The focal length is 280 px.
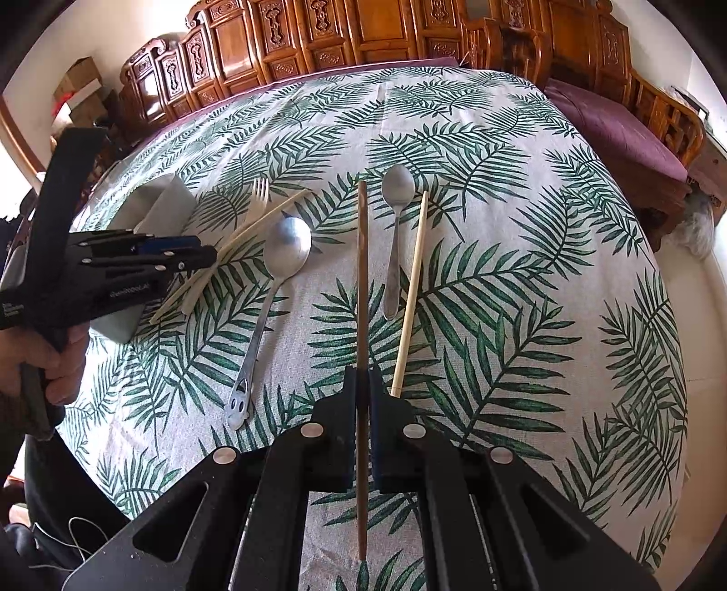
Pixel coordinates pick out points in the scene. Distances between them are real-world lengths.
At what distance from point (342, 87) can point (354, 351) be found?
0.51m

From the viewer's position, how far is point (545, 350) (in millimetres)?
149

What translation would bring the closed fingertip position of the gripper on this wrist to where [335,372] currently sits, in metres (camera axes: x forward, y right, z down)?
(0.040, -0.018, 0.003)

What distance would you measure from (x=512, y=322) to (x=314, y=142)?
1.001ft

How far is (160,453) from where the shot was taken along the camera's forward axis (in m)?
0.16

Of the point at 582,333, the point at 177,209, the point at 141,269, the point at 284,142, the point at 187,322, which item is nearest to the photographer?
the point at 141,269

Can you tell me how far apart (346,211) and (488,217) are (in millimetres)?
121

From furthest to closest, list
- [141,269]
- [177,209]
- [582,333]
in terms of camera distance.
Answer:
[177,209] > [582,333] > [141,269]

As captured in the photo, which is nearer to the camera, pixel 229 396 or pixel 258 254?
pixel 229 396

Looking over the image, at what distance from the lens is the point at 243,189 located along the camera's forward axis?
0.29m

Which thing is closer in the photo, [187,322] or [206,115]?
[187,322]

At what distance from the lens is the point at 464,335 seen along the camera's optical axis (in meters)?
0.17

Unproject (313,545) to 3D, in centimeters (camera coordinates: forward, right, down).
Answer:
(11.8, -2.8, 13.9)

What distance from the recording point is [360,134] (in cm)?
29.8

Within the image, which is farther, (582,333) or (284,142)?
(284,142)

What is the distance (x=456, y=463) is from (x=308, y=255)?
0.19 metres

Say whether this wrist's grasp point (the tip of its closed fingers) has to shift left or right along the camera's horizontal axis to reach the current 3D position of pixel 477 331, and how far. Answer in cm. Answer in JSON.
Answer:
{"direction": "right", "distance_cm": 7.2}

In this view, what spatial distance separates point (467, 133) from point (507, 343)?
10.18 inches

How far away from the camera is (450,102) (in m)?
0.32

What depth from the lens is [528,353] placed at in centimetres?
15.1

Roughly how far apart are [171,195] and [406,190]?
258mm

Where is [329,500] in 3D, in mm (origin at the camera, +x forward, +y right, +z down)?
(131, -18, 110)

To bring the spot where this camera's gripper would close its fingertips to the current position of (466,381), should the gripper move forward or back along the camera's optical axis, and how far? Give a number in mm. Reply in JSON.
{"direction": "forward", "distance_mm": 23}

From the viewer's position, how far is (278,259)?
21.4cm

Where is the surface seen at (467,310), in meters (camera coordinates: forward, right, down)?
(0.172, 0.068, 0.002)

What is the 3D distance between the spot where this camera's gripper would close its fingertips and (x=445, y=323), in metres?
0.07

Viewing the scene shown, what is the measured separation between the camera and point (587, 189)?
0.673 ft
